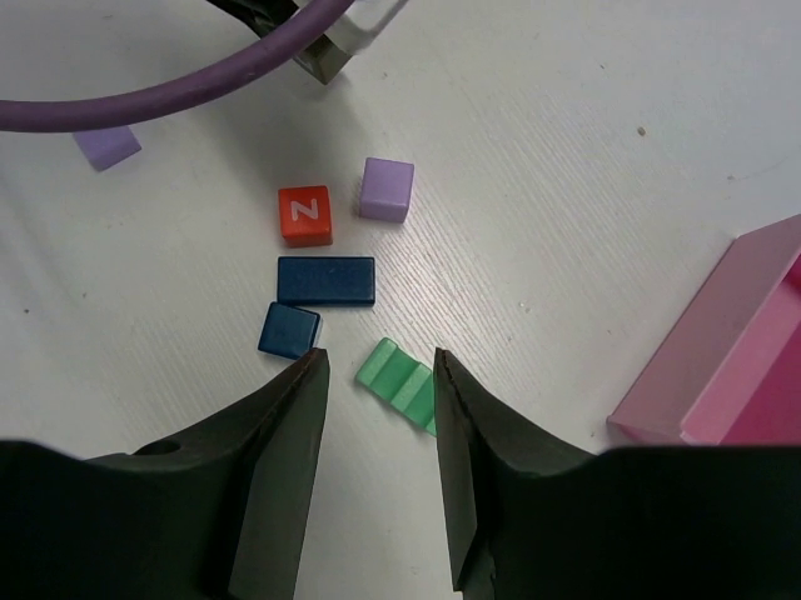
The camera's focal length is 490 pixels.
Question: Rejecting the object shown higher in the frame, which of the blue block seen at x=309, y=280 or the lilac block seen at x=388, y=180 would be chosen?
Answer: the blue block

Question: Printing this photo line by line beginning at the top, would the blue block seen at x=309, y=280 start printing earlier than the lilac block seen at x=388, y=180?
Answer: no

